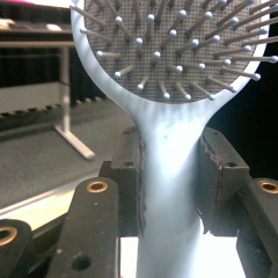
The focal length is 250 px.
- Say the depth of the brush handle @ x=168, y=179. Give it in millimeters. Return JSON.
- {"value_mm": 91}
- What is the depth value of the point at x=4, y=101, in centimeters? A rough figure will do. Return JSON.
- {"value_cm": 151}
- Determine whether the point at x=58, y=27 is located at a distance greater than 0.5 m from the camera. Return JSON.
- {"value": true}
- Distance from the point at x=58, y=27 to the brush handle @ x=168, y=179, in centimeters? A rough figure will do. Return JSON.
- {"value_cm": 114}
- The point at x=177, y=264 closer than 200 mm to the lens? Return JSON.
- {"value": true}
